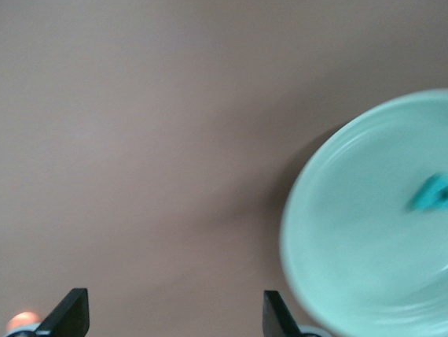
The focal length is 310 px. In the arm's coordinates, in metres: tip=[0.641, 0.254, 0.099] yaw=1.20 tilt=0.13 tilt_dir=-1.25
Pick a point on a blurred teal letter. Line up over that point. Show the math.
Blurred teal letter: pixel (429, 194)
Where the gripper would land: (196, 232)
Offset right in the image ≈ 0.182 m
Offset up in the image ≈ 0.037 m
Image right, in the arm's axes = (cos(yaw), sin(yaw)) = (cos(1.20), sin(1.20)) = (0.362, 0.932)
Image up, in the arm's axes = (-sin(yaw), cos(yaw)) = (-0.932, 0.362)
Move = offset right × image right + offset up × image up = 0.182 × (0.362, 0.932) + 0.037 × (-0.932, 0.362) = (0.031, 0.183) m
New position = tip + move = (0.641, 0.254) + (0.031, 0.183) = (0.672, 0.437) m
Length of the move = √(0.031² + 0.183²) = 0.186 m
Lined up to begin with (within 0.02 m)? 0.186 ≥ 0.02, so no
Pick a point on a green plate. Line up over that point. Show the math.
Green plate: pixel (354, 249)
Where the gripper would land: (196, 232)
Offset right in the image ≈ 0.132 m
Offset up in the image ≈ -0.012 m
Image right, in the arm's axes = (cos(yaw), sin(yaw)) = (cos(1.20), sin(1.20)) = (0.362, 0.932)
Image up, in the arm's axes = (-sin(yaw), cos(yaw)) = (-0.932, 0.362)
Move = offset right × image right + offset up × image up = 0.132 × (0.362, 0.932) + (-0.012) × (-0.932, 0.362) = (0.059, 0.119) m
New position = tip + move = (0.641, 0.254) + (0.059, 0.119) = (0.700, 0.373) m
Length of the move = √(0.059² + 0.119²) = 0.133 m
Lined up to begin with (within 0.02 m)? 0.133 ≥ 0.02, so no
